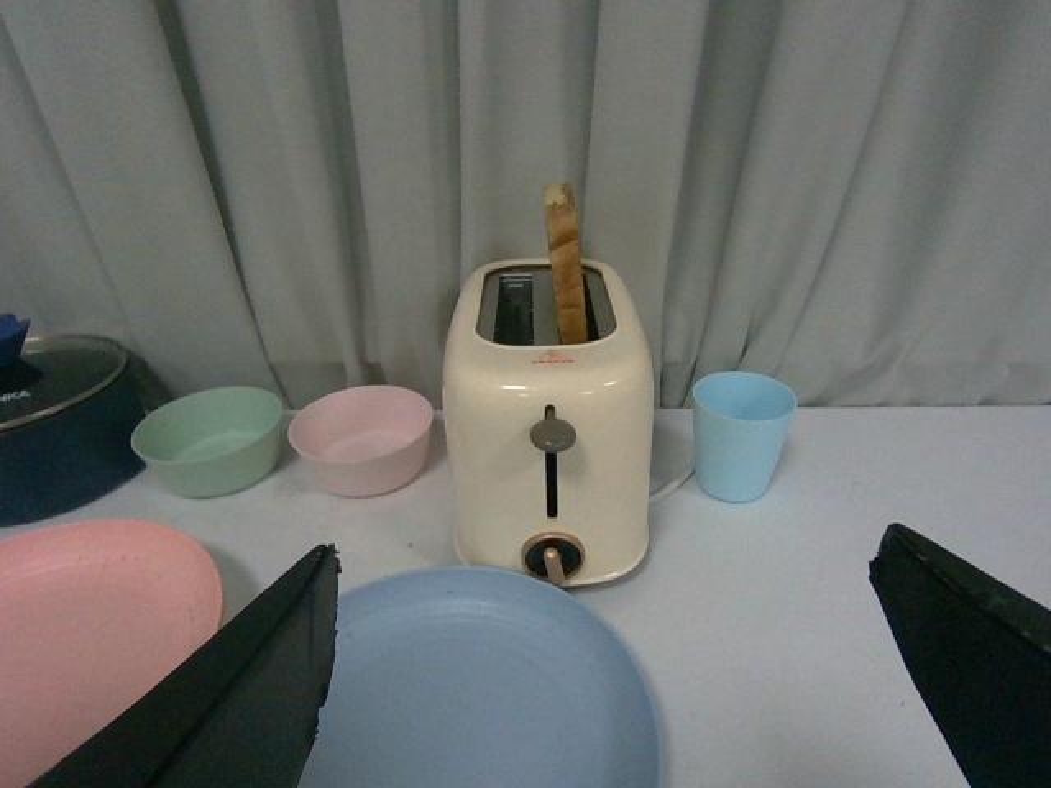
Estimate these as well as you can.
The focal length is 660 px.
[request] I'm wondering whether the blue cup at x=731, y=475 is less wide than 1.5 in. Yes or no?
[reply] No
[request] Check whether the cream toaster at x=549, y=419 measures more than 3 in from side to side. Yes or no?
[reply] Yes
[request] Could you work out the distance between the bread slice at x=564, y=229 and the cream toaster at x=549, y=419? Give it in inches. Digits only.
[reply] 5.0
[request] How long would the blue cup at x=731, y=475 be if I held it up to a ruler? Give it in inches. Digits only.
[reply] 4.0
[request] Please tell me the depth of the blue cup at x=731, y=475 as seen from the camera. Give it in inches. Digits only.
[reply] 19.5
